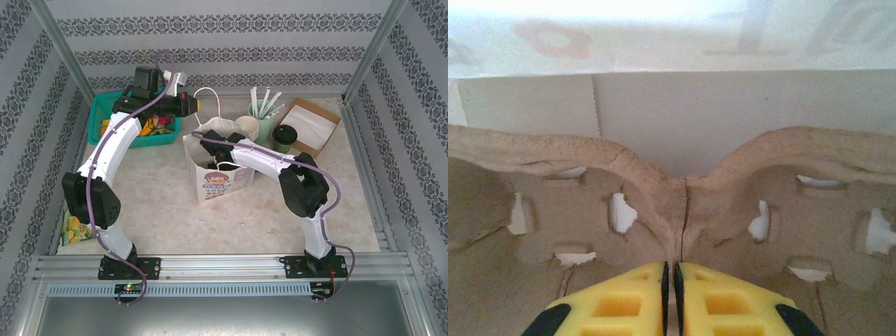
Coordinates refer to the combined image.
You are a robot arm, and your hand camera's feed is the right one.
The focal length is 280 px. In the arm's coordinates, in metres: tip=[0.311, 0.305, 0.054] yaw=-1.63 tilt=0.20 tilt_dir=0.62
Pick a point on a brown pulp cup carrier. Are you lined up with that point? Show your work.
Brown pulp cup carrier: pixel (687, 210)
Going straight down, the gripper lands at: (677, 253)
Gap right in the image ≈ 0.003 m
Gap up in the image ≈ 0.016 m
Image right, in the arm's axes = (cos(yaw), sin(yaw)) = (cos(-1.63), sin(-1.63)) = (-0.059, -0.998)
Image up, in the arm's axes = (-sin(yaw), cos(yaw)) = (0.998, -0.059)
Move = gap right * image right + gap up * image up = 0.003 * (-0.059, -0.998) + 0.016 * (0.998, -0.059) = (0.016, -0.004) m
Goal = tip + move = (0.311, 0.305) + (0.016, -0.004) = (0.327, 0.301) m
Length of the move = sqrt(0.016^2 + (-0.004)^2) = 0.016 m
Lined up (within 0.02 m)? 0.016 < 0.02, so yes
